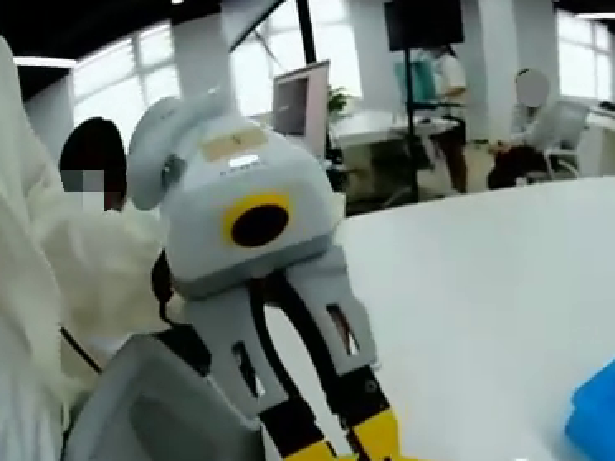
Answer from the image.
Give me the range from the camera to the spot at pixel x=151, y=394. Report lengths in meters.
About 0.251 m.
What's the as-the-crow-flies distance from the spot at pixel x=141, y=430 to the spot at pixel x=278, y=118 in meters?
About 0.890 m.
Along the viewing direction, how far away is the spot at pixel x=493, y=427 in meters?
About 0.250 m.
